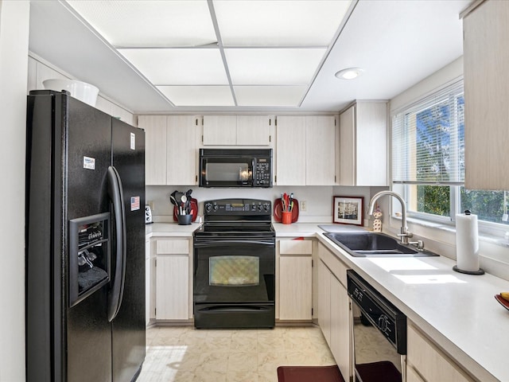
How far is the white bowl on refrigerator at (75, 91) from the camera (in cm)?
133.9
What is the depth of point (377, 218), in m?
2.575
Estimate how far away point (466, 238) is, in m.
1.385
